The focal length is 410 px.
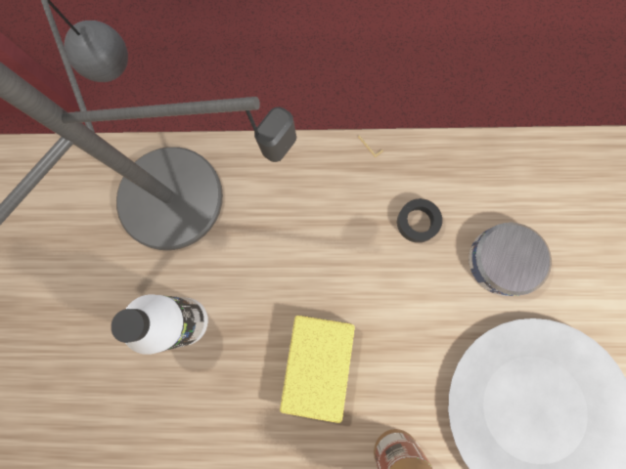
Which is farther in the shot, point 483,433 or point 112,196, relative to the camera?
point 112,196

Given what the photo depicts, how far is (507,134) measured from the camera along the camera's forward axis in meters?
0.530

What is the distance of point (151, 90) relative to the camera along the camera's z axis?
1546 mm

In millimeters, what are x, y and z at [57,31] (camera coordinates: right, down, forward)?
(-240, -191, 382)

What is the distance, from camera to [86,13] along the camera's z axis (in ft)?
5.324

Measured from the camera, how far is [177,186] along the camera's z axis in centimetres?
52.3

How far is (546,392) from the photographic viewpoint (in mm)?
467

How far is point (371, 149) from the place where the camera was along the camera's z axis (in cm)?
53.2

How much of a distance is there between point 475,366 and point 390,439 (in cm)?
12.7

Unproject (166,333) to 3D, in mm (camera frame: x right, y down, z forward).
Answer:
(-142, 96, 395)

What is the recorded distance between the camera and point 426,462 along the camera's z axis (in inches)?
14.89

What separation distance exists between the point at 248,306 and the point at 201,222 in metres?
0.121

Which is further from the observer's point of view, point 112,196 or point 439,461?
point 112,196

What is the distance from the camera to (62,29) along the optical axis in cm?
161.4

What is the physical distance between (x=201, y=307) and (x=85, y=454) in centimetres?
21.8

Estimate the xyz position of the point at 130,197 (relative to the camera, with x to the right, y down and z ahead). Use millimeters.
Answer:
(-235, -47, 523)

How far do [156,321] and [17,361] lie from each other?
0.856 ft

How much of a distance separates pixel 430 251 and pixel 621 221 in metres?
0.238

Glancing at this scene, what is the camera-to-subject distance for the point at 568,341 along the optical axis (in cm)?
46.6

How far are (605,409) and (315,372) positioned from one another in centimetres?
32.7
